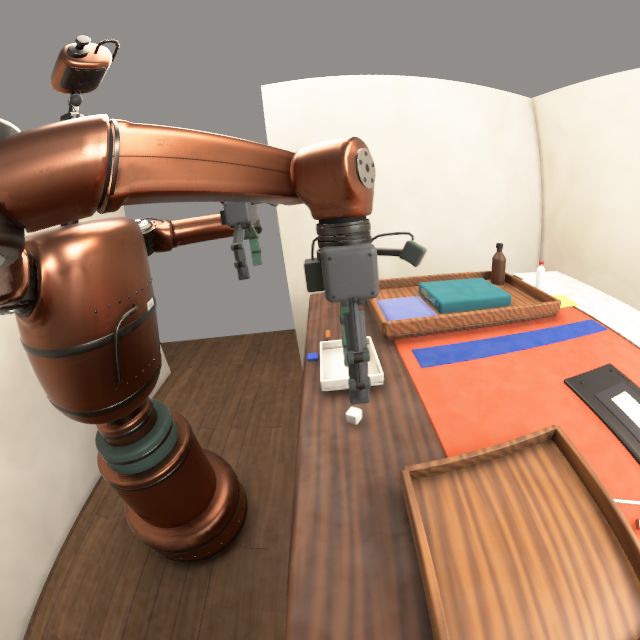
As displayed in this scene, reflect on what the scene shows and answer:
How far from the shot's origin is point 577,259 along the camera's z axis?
3.713ft

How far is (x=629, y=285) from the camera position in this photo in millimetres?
765

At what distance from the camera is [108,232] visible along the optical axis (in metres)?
0.45

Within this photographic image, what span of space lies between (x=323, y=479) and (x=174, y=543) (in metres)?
0.78

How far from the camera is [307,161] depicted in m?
0.27

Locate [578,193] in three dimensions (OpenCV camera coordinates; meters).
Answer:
(1.450, -0.710, 0.996)

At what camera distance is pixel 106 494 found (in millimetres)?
956

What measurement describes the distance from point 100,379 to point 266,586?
0.85m

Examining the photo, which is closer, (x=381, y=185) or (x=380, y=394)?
(x=380, y=394)

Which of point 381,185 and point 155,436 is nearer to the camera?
point 155,436

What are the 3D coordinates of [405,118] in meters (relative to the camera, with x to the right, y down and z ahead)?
(0.460, -1.084, 1.204)

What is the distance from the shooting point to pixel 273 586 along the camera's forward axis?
25.51 inches

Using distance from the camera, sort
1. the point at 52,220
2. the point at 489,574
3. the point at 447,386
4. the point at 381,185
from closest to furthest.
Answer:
the point at 52,220 < the point at 489,574 < the point at 447,386 < the point at 381,185

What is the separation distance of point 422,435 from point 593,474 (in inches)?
10.91

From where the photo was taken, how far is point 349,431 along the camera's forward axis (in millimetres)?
435

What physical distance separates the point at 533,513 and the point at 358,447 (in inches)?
10.81

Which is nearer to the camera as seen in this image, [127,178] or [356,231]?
[127,178]

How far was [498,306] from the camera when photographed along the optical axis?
0.74 metres

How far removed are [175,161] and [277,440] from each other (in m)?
1.38

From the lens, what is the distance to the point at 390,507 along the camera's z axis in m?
0.30

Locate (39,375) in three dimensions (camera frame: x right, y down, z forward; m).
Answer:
(-0.654, 0.129, 0.417)

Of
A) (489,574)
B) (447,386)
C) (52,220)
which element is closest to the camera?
(52,220)

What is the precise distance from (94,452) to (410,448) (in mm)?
1619
